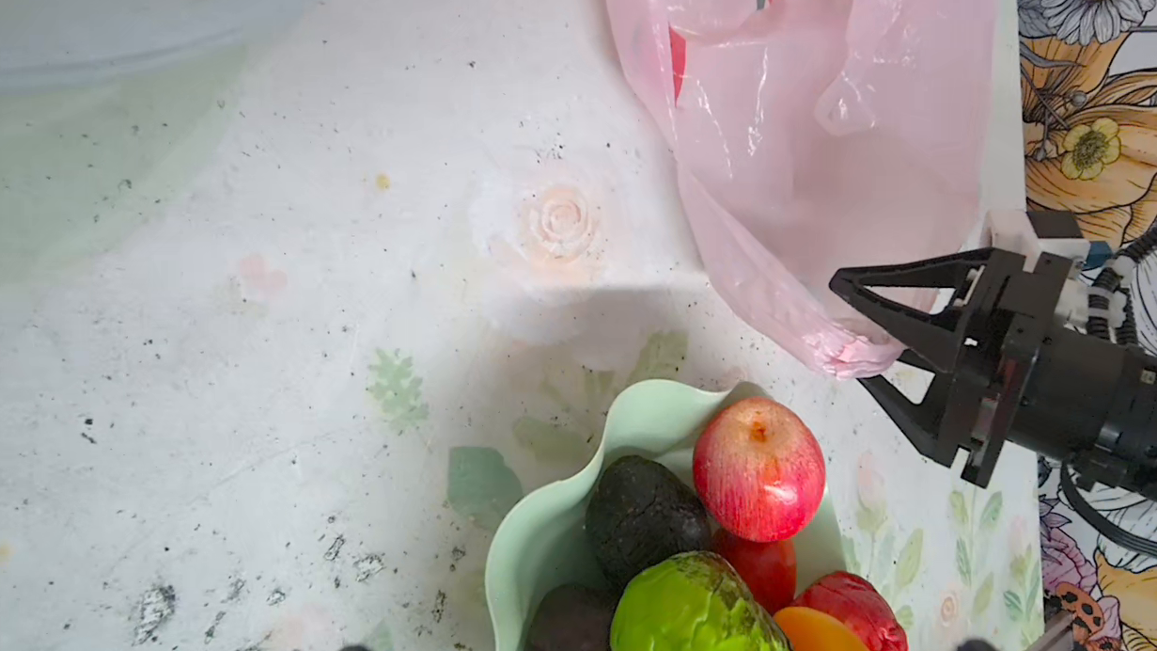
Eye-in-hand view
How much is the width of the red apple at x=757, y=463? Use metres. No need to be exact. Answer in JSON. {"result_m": 0.06}
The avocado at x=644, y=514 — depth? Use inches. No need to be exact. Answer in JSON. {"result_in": 11}
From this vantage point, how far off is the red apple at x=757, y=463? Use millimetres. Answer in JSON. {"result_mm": 279}
